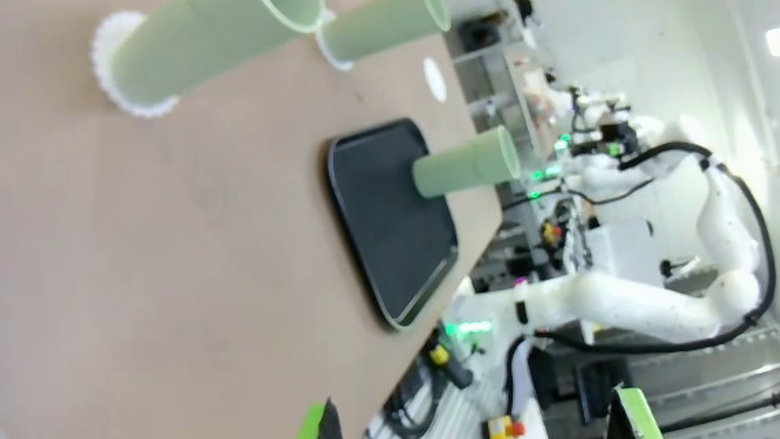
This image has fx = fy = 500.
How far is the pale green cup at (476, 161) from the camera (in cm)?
81.9
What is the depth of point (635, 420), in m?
0.12
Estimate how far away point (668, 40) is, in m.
4.49
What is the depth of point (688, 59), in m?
4.47
